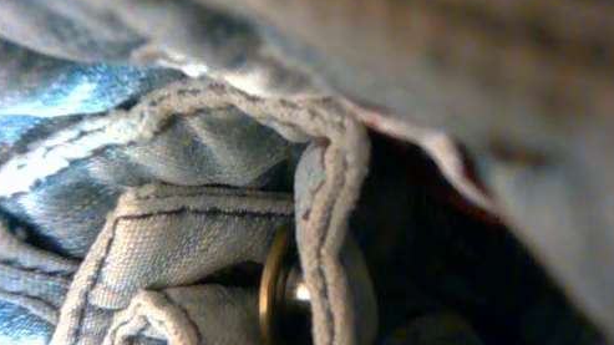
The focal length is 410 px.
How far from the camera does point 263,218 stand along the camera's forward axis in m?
0.076

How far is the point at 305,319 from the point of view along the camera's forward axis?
0.239 ft

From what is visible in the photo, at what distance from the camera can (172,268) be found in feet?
0.243

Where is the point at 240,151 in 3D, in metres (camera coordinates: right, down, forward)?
(-0.011, -0.004, 0.069)

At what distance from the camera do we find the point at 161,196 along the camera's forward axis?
71 mm

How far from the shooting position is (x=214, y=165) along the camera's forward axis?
70mm

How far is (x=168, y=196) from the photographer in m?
0.071

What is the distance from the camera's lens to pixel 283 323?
0.073m

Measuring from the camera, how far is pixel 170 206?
71mm

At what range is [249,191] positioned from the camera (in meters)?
0.075
